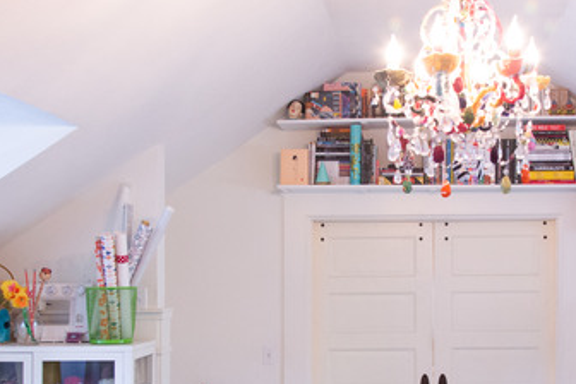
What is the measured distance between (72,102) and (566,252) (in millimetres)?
2899

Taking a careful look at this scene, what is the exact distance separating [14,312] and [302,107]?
198 cm

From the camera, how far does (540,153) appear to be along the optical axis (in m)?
4.58

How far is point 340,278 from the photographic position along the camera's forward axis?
4.93 metres

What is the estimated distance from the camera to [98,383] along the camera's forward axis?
142 inches

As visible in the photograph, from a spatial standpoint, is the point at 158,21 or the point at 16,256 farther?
the point at 16,256

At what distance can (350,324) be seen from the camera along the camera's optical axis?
193 inches

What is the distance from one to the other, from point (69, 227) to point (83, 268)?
0.20 m

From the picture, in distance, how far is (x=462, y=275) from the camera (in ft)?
15.8

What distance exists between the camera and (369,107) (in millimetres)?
4822

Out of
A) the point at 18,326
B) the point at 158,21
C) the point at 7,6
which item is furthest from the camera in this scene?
the point at 18,326

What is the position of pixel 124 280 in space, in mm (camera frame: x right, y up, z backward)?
(-720, -399, -3778)

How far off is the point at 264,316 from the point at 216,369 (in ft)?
1.38

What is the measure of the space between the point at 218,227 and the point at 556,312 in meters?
2.04

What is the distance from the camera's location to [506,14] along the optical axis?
3.83 meters

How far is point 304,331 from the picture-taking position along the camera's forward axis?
4.79 meters

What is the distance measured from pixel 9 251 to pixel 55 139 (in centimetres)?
106

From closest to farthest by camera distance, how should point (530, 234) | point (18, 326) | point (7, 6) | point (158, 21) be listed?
point (7, 6)
point (158, 21)
point (18, 326)
point (530, 234)

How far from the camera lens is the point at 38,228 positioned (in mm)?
4018

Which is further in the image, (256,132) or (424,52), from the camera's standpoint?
(256,132)

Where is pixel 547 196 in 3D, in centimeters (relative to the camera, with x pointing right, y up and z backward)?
(149, -2, -463)

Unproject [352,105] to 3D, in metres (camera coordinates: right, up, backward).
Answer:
(0.38, 0.50, -4.83)

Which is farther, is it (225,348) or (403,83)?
(225,348)
